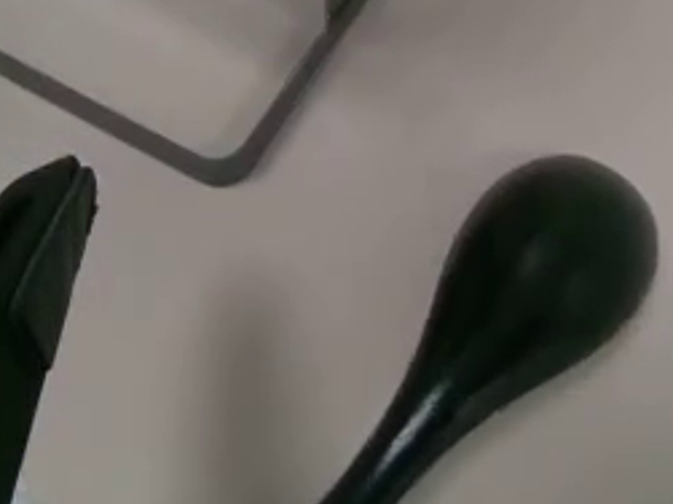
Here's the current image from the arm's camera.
Say the depth of the spot at pixel x=671, y=57. Give it in centimeters. A rough figure will do.
18 centimetres.
If I'm looking through this camera, how far away is the black spoon at x=545, y=256? Give it in centimeters. A rough figure will do.
About 14 centimetres from the camera.
Estimate the distance that separates the spot at pixel x=360, y=424 and the black spoon at x=545, y=256. Give it in centimeters. A rough figure will do.
5 centimetres
Work out how far the spot at pixel x=360, y=424 is from the camera's viewpoint. Give it in centimeters. A rough figure will do.
Maybe 16 centimetres.
Give me the range from the camera to the spot at pixel x=154, y=309. Give it in centimeters. A rough figure will do.
Somewhere near 17 centimetres.
Work out how far the spot at pixel x=103, y=277 is from the camera's viewpoint. Give it in centimeters. A rough figure will do.
It's about 17 centimetres away.
